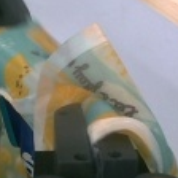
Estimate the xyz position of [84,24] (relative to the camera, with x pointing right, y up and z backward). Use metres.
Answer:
(-0.008, 0.100, -0.550)

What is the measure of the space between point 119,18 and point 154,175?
19.46 inches

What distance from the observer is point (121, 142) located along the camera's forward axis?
9.2 centimetres

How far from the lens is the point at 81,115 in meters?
0.115

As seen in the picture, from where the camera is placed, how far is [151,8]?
22.11 inches

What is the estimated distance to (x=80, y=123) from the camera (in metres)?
0.105

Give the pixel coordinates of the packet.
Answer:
(18, 135)

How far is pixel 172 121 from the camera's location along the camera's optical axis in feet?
1.431

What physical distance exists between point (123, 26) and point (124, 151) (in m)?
0.470

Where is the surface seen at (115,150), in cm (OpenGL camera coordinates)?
(0.6, -1.5, -8.7)

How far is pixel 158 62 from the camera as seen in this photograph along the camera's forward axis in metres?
0.494

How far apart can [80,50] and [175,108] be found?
0.337 meters

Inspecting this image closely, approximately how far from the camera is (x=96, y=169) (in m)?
0.083

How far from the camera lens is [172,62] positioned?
493 millimetres
